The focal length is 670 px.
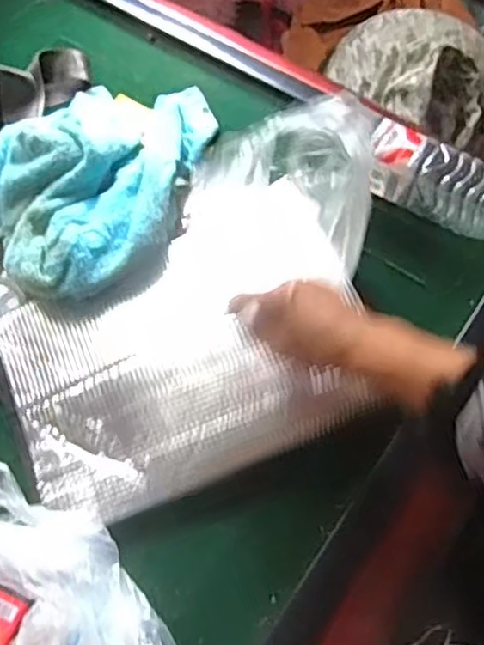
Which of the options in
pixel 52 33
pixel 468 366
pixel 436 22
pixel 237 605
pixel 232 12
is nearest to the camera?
pixel 468 366

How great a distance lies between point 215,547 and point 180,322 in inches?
7.88

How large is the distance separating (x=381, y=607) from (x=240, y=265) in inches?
12.79

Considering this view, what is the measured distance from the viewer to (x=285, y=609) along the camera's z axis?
516mm

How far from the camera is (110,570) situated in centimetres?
45.6

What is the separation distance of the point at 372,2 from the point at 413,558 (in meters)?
1.136

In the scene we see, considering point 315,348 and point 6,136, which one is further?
point 6,136

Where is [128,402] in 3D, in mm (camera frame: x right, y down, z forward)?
(-99, 71, 580)

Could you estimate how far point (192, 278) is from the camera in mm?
631

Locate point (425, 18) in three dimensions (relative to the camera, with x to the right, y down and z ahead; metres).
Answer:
(0.298, -0.491, 1.124)

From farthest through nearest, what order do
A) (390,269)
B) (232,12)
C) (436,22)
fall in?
(232,12) → (436,22) → (390,269)

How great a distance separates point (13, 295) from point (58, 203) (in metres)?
0.107

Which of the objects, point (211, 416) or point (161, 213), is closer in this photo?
point (211, 416)

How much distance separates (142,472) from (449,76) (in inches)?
31.97

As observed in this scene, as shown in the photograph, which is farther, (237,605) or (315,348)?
(237,605)

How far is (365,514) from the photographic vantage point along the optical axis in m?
0.544

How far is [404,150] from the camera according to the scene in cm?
67.0

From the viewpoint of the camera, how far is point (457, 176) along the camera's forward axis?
66.7 cm

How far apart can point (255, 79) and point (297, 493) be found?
0.493 m

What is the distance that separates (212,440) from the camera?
1.829 feet

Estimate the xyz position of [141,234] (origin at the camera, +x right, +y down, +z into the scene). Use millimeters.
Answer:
(-92, -78, 620)

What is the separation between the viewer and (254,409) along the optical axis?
1.864ft

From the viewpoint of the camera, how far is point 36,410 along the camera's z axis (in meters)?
0.590
